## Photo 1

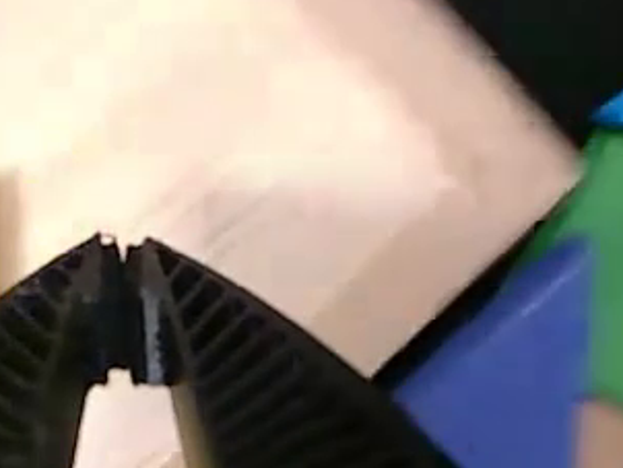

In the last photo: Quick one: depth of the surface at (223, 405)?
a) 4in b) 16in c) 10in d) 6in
a
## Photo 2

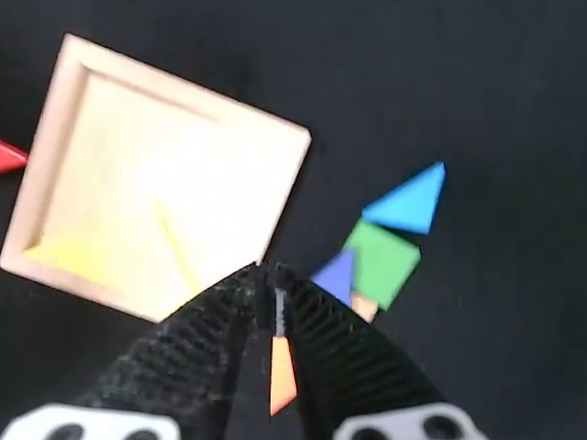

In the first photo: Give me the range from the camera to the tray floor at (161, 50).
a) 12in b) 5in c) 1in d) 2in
b
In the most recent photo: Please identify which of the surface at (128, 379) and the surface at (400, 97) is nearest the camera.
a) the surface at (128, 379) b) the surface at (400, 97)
a
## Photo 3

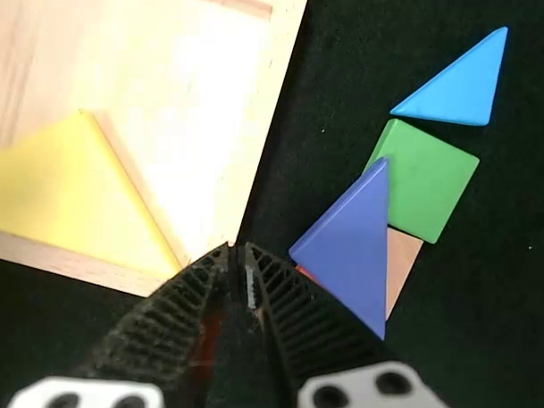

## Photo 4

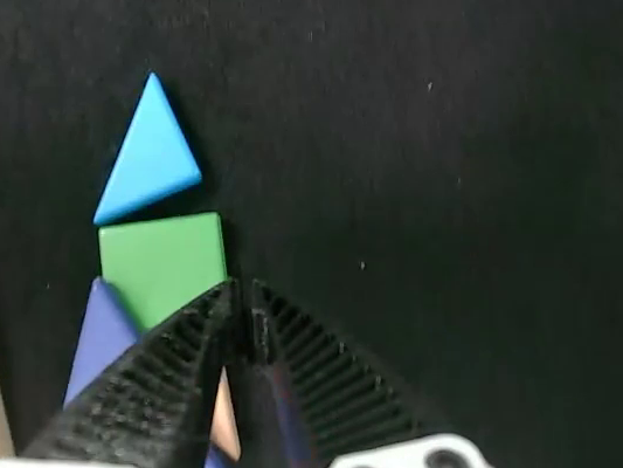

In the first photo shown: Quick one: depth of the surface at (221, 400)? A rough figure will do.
4in
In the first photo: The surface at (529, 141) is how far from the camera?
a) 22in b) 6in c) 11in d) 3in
b
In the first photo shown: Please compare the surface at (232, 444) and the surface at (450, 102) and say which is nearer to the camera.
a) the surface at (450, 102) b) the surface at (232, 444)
b
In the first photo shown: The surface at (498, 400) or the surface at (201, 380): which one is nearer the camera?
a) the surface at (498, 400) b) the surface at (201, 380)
b
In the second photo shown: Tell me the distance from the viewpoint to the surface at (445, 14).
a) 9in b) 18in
a
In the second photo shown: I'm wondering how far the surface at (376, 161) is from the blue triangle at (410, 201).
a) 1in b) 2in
a
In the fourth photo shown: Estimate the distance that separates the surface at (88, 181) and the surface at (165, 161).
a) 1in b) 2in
a
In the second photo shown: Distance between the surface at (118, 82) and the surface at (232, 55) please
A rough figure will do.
2in
